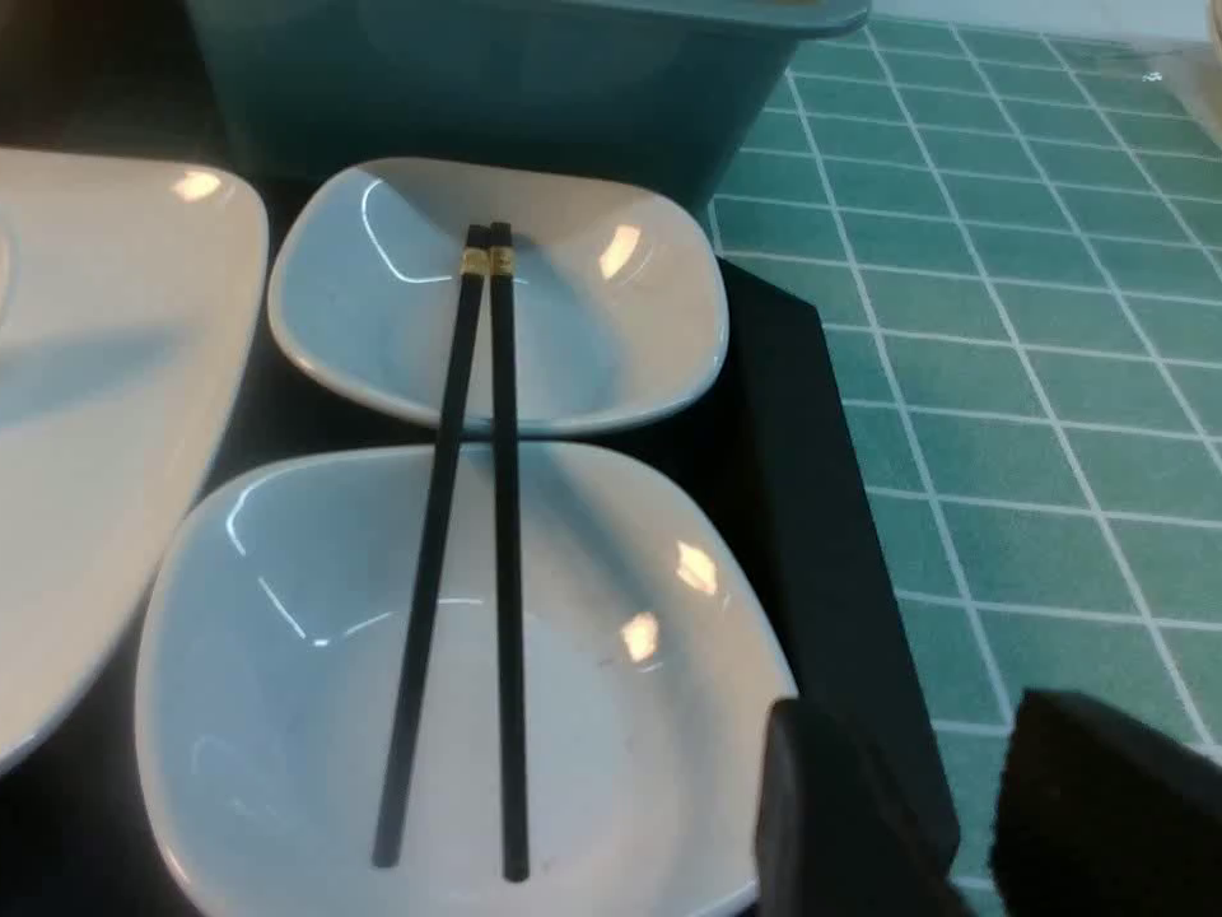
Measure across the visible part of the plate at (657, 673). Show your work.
Actual span ≈ 12.8 cm
Edges: (138, 680), (792, 680)
Span in the image = 792 - 138 = 654 px
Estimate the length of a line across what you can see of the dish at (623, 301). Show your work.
Actual span ≈ 12.3 cm
Edges: (272, 274), (727, 327)
Span in the image = √((727 - 272)² + (327 - 274)²) = 458 px
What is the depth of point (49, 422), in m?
0.309
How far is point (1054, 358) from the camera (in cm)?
38.9
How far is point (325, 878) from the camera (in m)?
0.224
